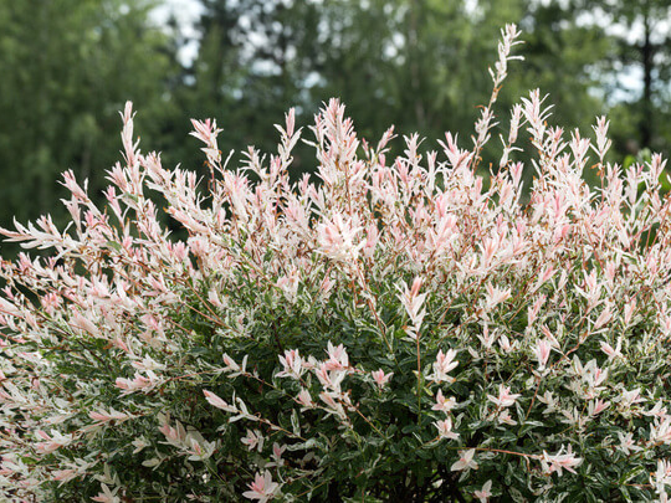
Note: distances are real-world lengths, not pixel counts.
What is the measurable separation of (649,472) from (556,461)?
547mm

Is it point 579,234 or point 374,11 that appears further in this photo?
point 374,11

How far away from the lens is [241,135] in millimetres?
15827

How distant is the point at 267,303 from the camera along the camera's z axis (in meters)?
2.12

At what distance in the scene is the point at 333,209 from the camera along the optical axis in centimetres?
236

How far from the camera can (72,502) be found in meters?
2.54

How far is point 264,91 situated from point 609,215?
16.3m

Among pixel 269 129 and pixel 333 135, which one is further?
pixel 269 129

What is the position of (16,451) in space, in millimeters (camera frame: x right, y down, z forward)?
(-1172, 736, 2626)

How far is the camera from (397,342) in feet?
6.98

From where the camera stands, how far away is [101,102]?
515 inches

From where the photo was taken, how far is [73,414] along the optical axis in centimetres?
226

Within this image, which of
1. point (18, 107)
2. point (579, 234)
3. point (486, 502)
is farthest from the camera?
point (18, 107)

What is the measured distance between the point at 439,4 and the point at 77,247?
1479 cm

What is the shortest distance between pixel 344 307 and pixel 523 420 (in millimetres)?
649

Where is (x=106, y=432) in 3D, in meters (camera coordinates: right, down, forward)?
(-0.77, 0.61, 2.39)

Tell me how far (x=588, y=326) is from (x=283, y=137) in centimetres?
120

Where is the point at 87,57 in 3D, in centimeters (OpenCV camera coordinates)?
(-461, -361, 1328)

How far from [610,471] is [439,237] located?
3.04 feet

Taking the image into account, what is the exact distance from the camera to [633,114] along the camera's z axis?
73.6 ft

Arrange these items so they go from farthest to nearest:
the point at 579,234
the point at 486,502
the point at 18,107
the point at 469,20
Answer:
the point at 469,20 > the point at 18,107 > the point at 579,234 > the point at 486,502

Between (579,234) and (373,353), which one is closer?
(373,353)

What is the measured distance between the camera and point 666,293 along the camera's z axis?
2.46 meters
